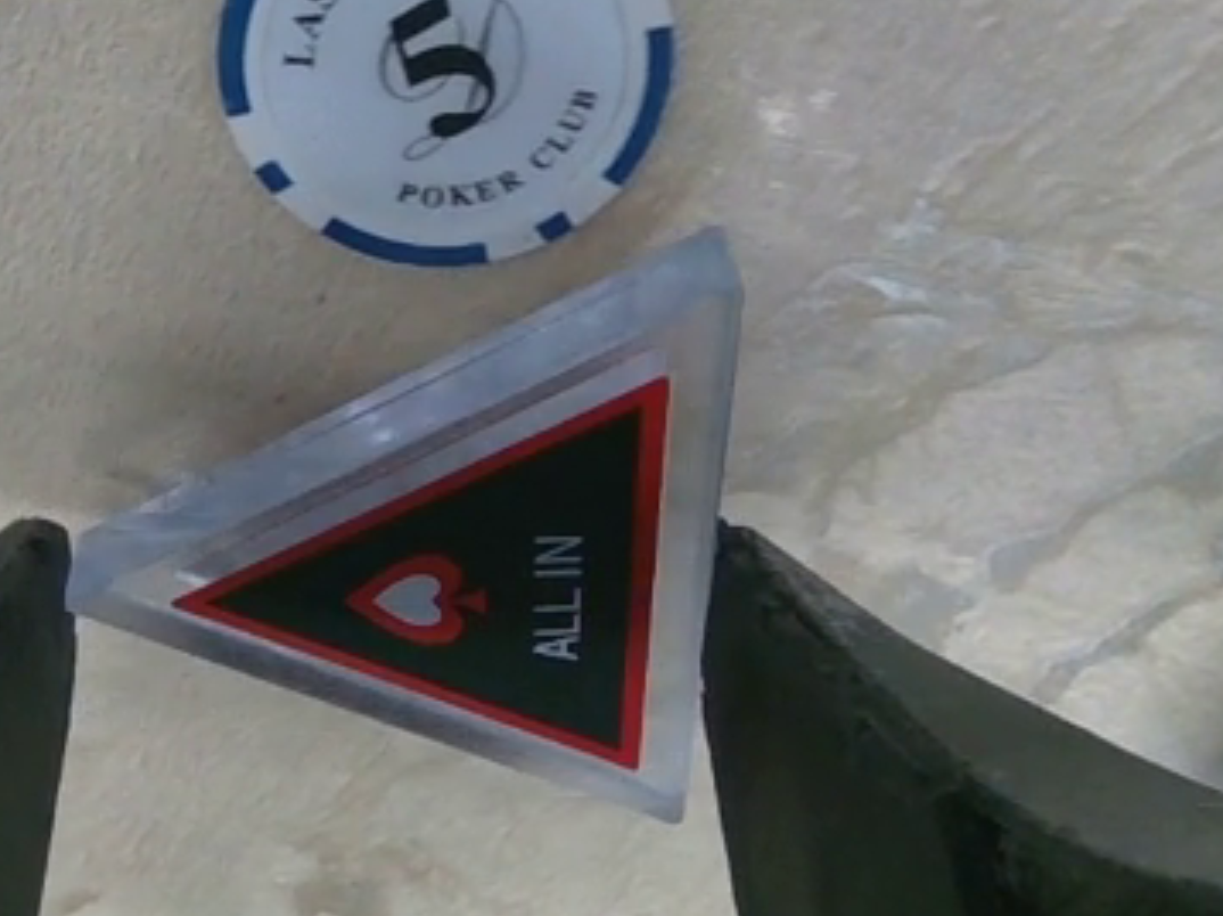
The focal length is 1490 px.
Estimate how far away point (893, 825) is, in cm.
9.2
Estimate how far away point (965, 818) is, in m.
0.080
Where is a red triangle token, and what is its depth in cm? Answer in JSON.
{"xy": [442, 562], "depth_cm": 14.6}
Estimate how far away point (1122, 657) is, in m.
0.174
